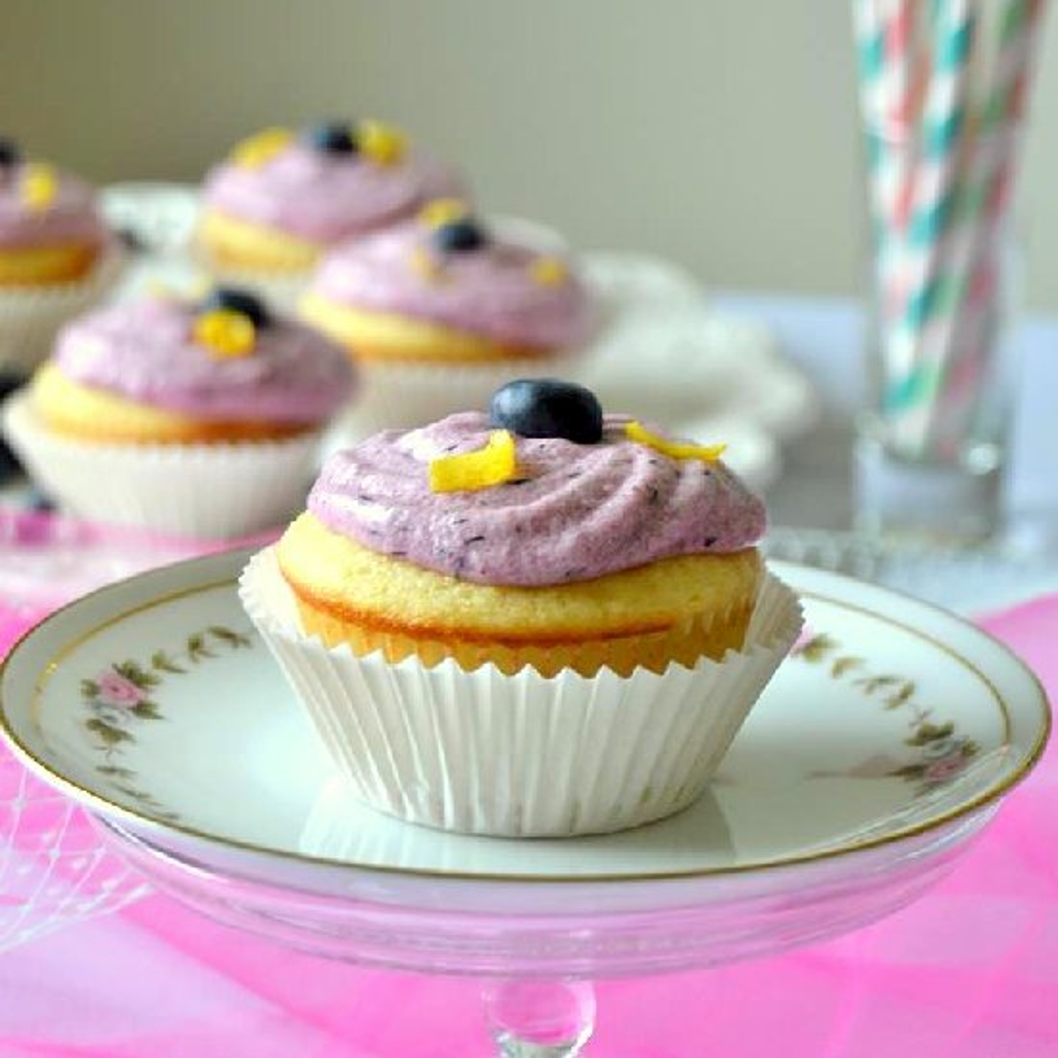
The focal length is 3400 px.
Operator: Could you tell me the width of the cupcake at 526,614? Reply in plain English.
Robot: About 0.069 m across.
Operator: From where this photo was taken, how far away is the swirled frosting at 535,508? Reply in plain English.
Robot: It's 0.418 m away.
Operator: I'd like the distance from the camera to the cupcake at 526,614. Reply in plain English.
Robot: Roughly 0.421 m from the viewpoint.
Operator: What would a ruler say the fresh blueberry at 547,410 is, lengthwise? Reply in plain English.
Robot: close to 0.014 m
Operator: How long does the swirled frosting at 535,508 measure from end to end? Reply in plain English.
Robot: It's about 0.056 m long.
Operator: Please report the distance between the lens and the fresh blueberry at 547,410. Reply in plain English.
Robot: The depth is 0.430 m.
